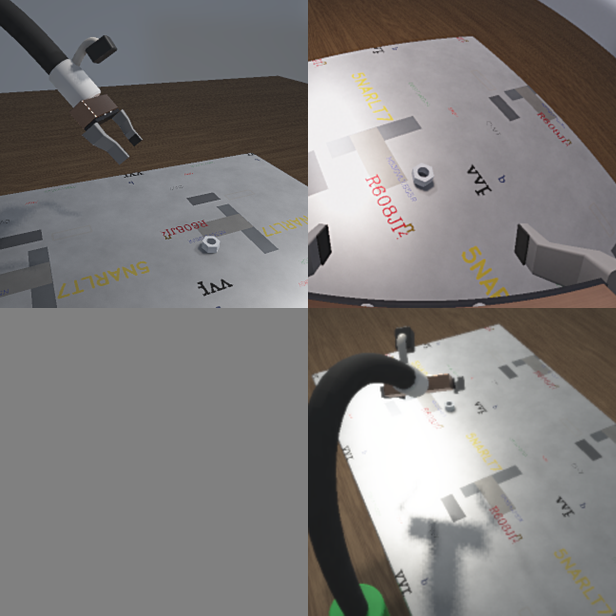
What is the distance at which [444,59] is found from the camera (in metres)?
0.53

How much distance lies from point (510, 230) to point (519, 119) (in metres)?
0.23

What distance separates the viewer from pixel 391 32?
201.7 centimetres

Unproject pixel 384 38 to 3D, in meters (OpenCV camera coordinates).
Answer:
(-0.620, -0.971, 1.923)

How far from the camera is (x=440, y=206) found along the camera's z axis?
32.4 cm

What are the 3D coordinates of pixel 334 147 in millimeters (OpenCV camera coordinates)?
(-176, -9, 325)

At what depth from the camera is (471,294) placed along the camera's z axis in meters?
0.27

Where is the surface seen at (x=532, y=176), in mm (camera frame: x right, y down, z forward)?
(112, 36, 401)

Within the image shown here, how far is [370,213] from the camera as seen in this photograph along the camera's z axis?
28.8 cm

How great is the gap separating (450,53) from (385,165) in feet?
1.11

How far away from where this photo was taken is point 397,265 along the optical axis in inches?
10.31

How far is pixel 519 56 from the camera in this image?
237.7 centimetres

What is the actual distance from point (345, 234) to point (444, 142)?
198 millimetres

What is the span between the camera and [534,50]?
2.58 m

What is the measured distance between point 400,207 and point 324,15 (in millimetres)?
2496

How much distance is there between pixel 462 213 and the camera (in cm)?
32.7
